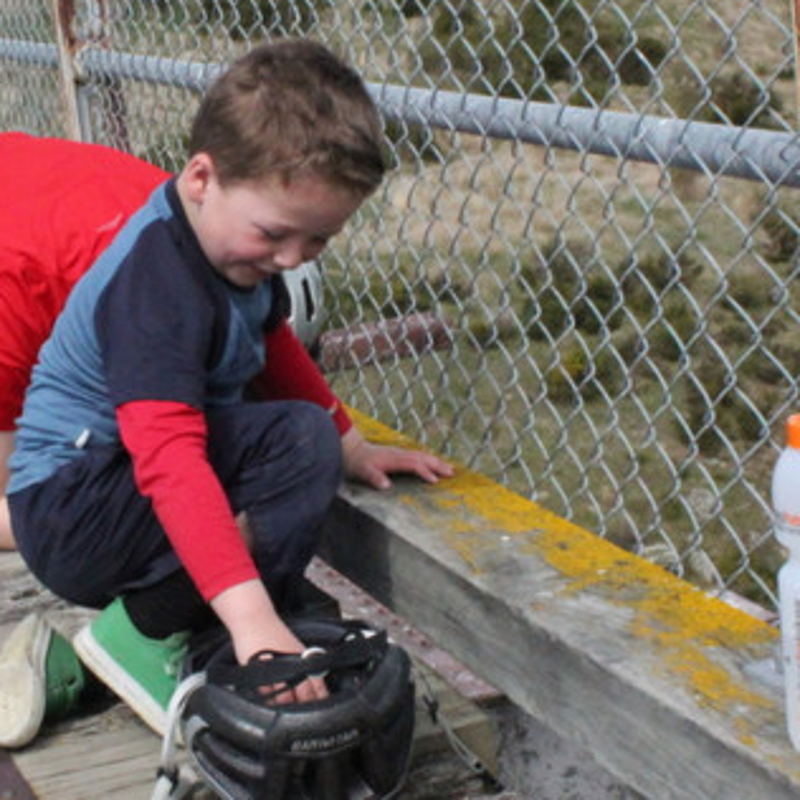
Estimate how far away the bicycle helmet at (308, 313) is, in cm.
392.6
